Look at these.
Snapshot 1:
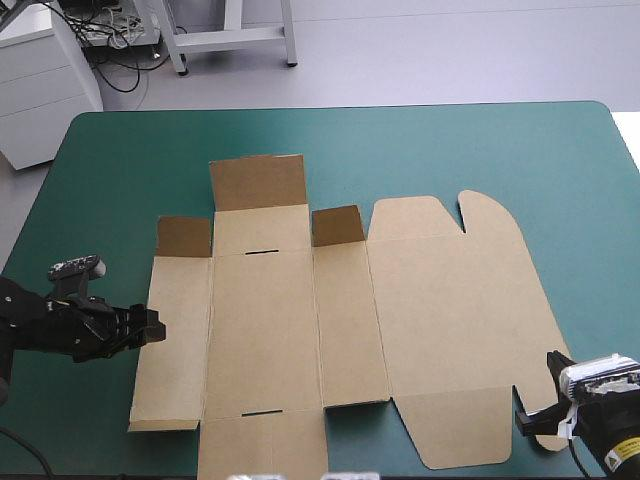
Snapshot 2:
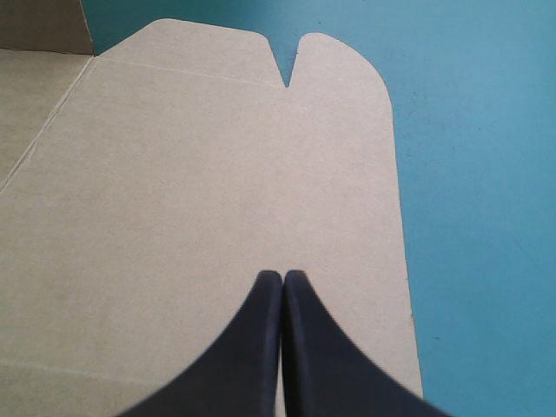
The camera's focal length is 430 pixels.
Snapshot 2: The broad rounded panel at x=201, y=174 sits 33 cm from the camera.
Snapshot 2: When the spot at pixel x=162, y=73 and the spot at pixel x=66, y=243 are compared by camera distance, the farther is the spot at pixel x=162, y=73.
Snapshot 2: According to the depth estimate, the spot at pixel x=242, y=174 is 33 cm from the camera.
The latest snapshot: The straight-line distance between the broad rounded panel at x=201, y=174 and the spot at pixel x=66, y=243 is 10 cm.
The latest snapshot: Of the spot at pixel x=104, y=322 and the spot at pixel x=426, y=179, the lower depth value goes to the spot at pixel x=104, y=322.
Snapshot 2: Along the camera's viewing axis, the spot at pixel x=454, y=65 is 47 cm out.
